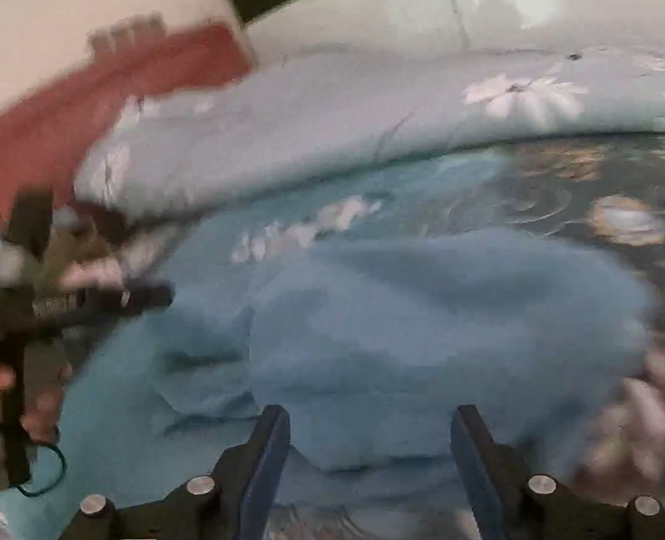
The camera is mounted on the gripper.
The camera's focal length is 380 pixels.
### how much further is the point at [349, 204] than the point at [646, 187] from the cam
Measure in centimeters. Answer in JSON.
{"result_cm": 21}

